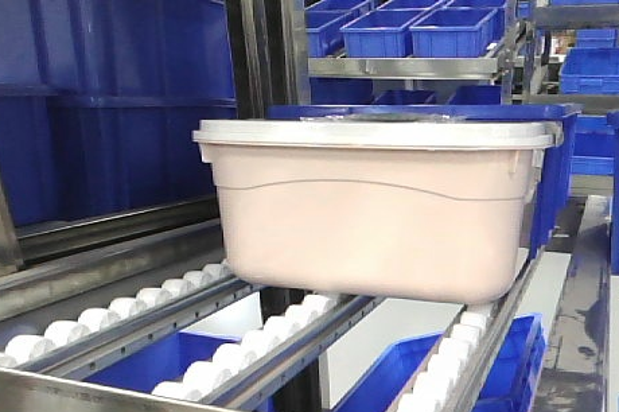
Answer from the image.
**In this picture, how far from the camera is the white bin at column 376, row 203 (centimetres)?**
55.0 cm

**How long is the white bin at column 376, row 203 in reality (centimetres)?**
27.7 cm

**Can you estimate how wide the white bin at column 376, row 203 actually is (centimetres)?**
15.1 cm

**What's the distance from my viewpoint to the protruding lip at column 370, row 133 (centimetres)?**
52.0 cm

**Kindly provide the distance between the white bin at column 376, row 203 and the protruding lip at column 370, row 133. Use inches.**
2.3 in

